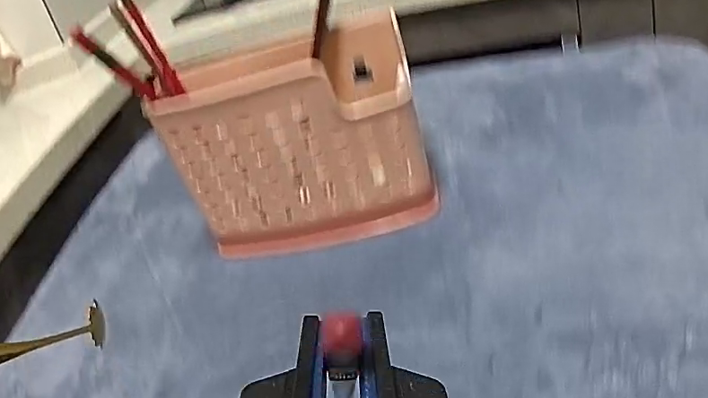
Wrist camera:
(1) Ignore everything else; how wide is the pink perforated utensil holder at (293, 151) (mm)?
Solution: 178 mm
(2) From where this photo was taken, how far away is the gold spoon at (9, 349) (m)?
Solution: 0.219 m
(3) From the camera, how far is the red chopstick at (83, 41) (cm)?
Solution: 32.2 cm
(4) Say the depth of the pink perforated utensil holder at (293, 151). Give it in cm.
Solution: 38.6 cm
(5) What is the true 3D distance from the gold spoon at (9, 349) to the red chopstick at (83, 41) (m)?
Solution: 0.200 m
